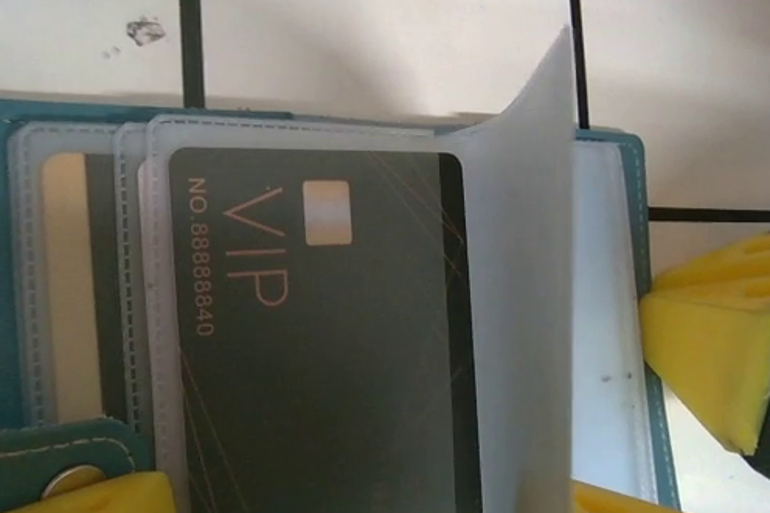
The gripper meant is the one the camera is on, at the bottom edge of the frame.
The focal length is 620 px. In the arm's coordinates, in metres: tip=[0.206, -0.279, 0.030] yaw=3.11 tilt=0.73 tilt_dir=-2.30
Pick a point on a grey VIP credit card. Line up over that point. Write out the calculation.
Grey VIP credit card: at (325, 305)
Spot straight below the gripper: (317, 488)
Gap right in the picture ≈ 0.001 m
Gap up in the picture ≈ 0.031 m
Picture right, in the arm's axes = (cos(yaw), sin(yaw)) = (cos(3.11), sin(3.11)) = (-1.000, 0.032)
Picture up, in the arm's axes = (-sin(yaw), cos(yaw)) = (-0.032, -1.000)
Move = gap right * picture right + gap up * picture up = 0.001 * (-1.000, 0.032) + 0.031 * (-0.032, -1.000) = (-0.002, -0.031) m
New position = tip + move = (0.206, -0.279) + (-0.002, -0.031) = (0.204, -0.310) m
Distance to move = sqrt((-0.002)^2 + (-0.031)^2) = 0.031 m
Lined up already (within 0.02 m)? 0.031 >= 0.02, so no
